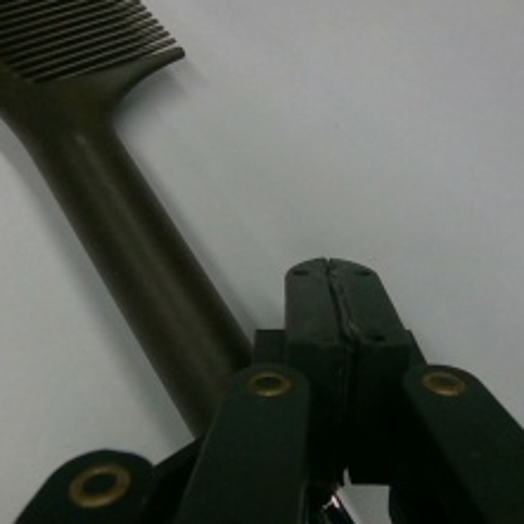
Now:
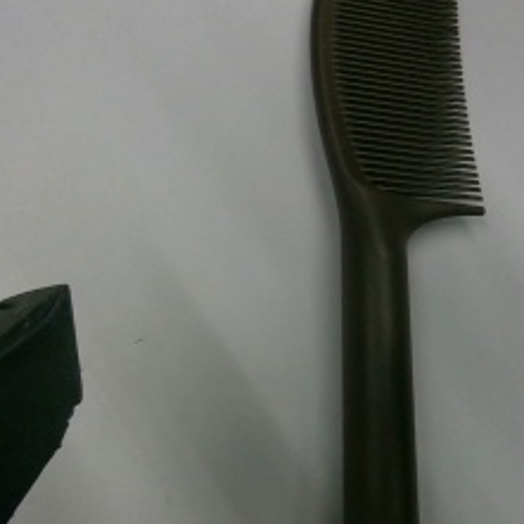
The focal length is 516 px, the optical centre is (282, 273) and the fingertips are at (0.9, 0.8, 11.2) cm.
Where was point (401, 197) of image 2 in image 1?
[75, 77]
